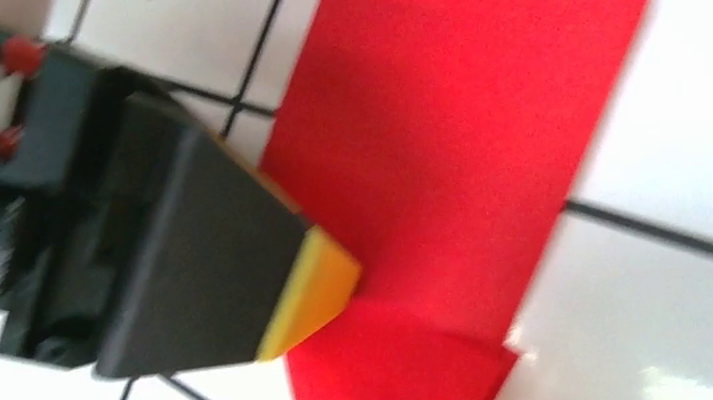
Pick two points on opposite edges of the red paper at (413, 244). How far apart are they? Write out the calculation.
Actual size ≈ 7.5 cm
Edge pixels: (296, 200), (525, 286)
Size in pixels = sqrt((525 - 296)^2 + (286 - 200)^2) = 245 px
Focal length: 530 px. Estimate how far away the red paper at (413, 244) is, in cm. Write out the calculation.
Distance from the camera = focal length * actual size / size in pixels = 530 * 7.5 / 245 = 16.2 cm
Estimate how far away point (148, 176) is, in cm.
10.7
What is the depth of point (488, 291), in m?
0.145
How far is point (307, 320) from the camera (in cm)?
13.3
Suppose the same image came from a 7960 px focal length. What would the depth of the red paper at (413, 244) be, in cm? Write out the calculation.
Distance from the camera = focal length * actual size / size in pixels = 7960 * 7.5 / 245 = 243.7 cm
